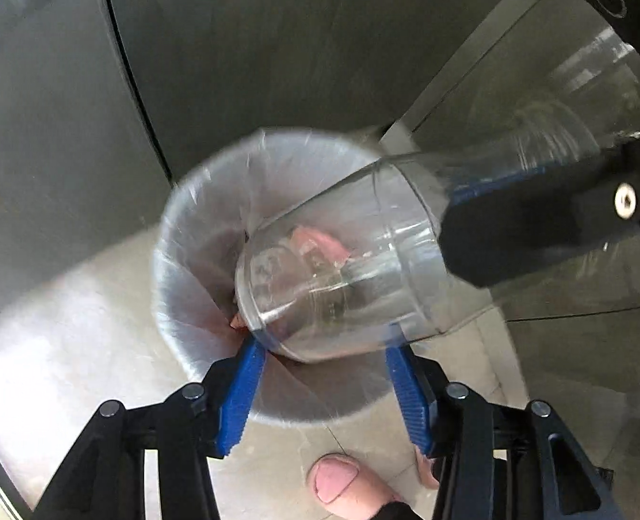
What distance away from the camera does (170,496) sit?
0.118ft

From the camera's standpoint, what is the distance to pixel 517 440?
2.26 inches

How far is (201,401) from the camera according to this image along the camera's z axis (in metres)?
0.070

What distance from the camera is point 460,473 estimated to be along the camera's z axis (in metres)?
0.046

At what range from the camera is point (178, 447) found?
0.049 m

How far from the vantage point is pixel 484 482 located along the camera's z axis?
0.139ft

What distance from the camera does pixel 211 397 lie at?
2.99 inches

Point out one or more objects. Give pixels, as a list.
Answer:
- glass jar (339, 274)
- lined trash bin (191, 274)
